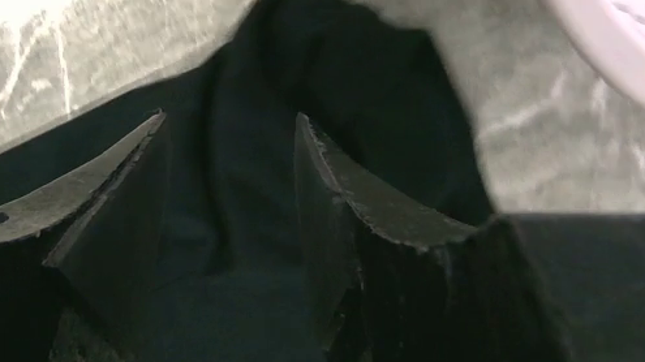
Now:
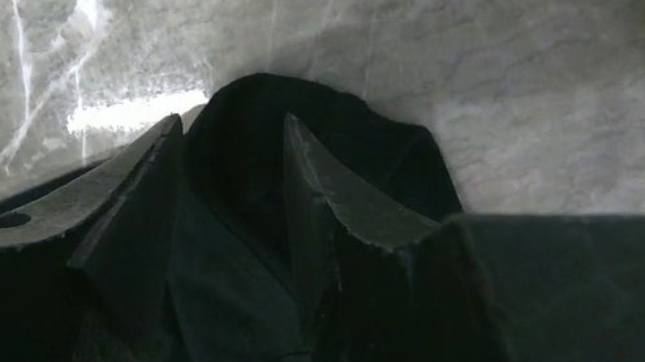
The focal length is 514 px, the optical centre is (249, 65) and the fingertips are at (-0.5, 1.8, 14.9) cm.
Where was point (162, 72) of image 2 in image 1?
[125, 8]
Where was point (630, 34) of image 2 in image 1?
out of view
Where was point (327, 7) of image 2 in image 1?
out of view
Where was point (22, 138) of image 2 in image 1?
[14, 82]
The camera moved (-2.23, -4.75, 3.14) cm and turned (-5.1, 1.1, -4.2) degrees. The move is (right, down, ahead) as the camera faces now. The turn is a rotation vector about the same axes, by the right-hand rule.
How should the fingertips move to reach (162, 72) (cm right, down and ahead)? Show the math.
Same point in image 1: (125, 8)
Lens distortion: small
Corrected for the turn = (125, 8) rotated by (5.1, -1.1, 4.2) degrees = (119, -49)
Disparity in y = -49 - 72 = -121 px
Pixels from centre = -49 - 65 = -114 px
Depth = (focal length * move down - pixels from centre * move ahead) / disparity = (514 * (-4.75) - (-114) * 3.14) / (-121) = (-2441.5 - (-357.96)) / (-121) = -2083.54 / (-121) = 17.2 cm
Right of the camera = (x - centre x) * depth / focal length = (162 - 249) * 17.2 / 514 = -2.9 cm
Down from the camera = (y - centre y) * depth / focal length = (72 - 65) * 17.2 / 514 = 0.2 cm
From the fingertips = (right, down, depth) - fingertips = (-2.9, 0.2, 17.2) - (-0.5, 1.8, 14.9) = (-2.4, -1.6, 2.3) cm
Would the fingertips close on that exact spot? no
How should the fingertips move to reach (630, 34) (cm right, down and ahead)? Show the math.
Same point in image 1: out of view, so can't triangulate
Depth ≈ 15.1 cm
Right of the camera ≈ 11.4 cm
Down from the camera ≈ -0.9 cm
From the fingertips = (right, down, depth) - fingertips = (11.4, -0.9, 15.1) - (-0.5, 1.8, 14.9) = (11.9, -2.7, 0.2) cm
Would the fingertips close on that exact spot? no
